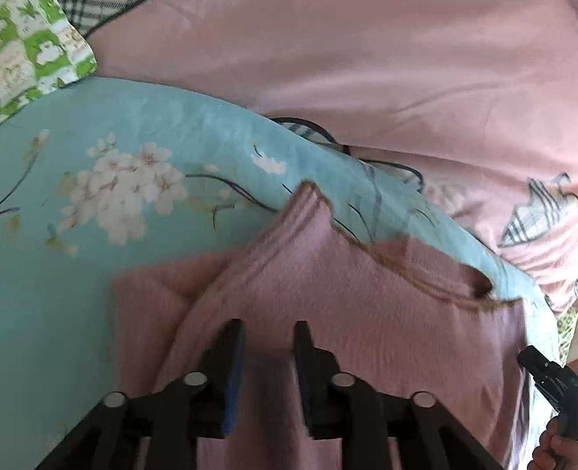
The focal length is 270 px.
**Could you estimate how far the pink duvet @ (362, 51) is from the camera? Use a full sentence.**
Seen from the camera, the pink duvet @ (362, 51) lies at a depth of 18.5 cm.

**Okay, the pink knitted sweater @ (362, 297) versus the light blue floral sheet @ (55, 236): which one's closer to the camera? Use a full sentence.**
The nearer to the camera, of the pink knitted sweater @ (362, 297) and the light blue floral sheet @ (55, 236), is the light blue floral sheet.

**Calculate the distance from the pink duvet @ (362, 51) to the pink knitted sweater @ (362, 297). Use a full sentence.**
distance from the pink duvet @ (362, 51) to the pink knitted sweater @ (362, 297) is roughly 19.5 cm

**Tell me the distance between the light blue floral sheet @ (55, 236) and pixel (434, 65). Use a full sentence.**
Taking depth into account, the light blue floral sheet @ (55, 236) and pixel (434, 65) are 28.7 cm apart.

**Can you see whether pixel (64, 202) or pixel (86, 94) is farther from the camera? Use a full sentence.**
Comparing pixel (64, 202) with pixel (86, 94), the object at greater depth is pixel (86, 94).

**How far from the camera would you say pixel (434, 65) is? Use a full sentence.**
The estimated depth of pixel (434, 65) from the camera is 16.8 cm.

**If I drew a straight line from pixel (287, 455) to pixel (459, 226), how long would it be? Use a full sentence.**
Pixel (287, 455) and pixel (459, 226) are 28.7 cm apart.

